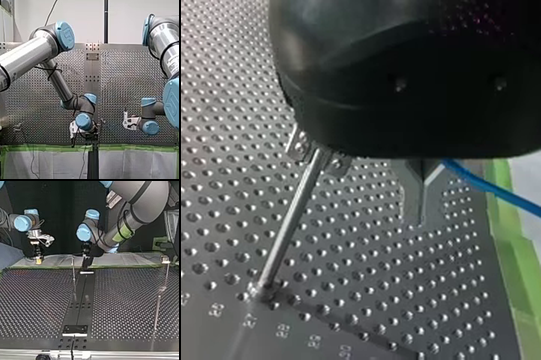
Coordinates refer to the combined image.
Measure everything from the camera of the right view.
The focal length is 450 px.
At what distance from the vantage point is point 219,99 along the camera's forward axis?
44.9 cm

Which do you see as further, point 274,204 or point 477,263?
point 477,263

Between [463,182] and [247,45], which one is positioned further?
[247,45]

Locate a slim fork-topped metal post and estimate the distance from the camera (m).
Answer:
(291, 218), 0.254 m

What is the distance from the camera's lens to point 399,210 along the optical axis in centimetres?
41.8

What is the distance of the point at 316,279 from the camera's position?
12.36 inches

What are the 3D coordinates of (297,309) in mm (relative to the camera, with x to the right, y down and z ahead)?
(-40, 82, 288)

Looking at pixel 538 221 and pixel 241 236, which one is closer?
pixel 241 236

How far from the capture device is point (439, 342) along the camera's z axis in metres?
0.312

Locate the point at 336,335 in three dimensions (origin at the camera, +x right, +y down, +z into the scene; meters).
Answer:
(-0.015, 0.097, 0.284)

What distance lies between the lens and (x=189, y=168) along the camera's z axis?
354 mm

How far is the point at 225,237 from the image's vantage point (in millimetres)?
313

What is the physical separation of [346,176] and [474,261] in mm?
141

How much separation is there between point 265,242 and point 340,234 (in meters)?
0.066

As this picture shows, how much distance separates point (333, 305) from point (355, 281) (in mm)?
31

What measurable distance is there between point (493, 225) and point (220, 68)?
0.333 meters

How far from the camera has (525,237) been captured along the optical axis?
472 mm

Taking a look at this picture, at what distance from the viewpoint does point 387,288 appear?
0.333m
